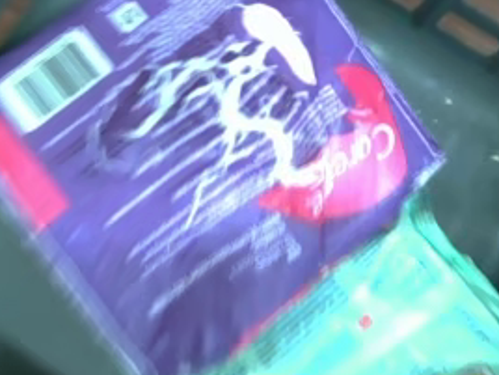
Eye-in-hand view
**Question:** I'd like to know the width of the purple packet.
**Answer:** Somewhere near 120 millimetres.

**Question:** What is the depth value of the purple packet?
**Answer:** About 185 millimetres from the camera.

